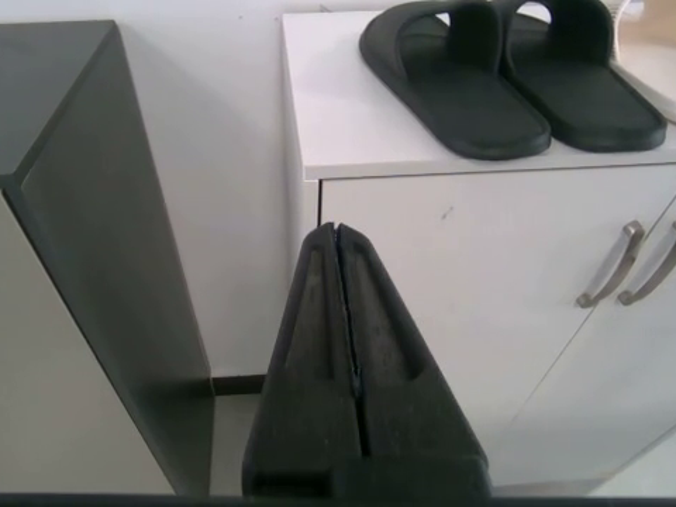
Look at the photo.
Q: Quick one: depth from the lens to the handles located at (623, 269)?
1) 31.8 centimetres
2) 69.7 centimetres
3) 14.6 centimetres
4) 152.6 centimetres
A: 1)
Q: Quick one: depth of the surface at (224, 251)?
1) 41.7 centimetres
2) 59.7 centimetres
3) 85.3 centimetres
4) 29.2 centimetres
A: 2)
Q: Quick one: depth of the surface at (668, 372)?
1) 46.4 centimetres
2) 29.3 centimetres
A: 1)
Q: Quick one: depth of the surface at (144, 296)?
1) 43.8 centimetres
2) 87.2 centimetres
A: 1)
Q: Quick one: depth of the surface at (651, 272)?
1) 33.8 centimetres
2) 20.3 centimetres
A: 1)
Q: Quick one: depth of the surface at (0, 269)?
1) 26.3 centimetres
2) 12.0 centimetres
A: 1)
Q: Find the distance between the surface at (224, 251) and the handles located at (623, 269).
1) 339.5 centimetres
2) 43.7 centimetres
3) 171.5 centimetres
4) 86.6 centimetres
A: 2)
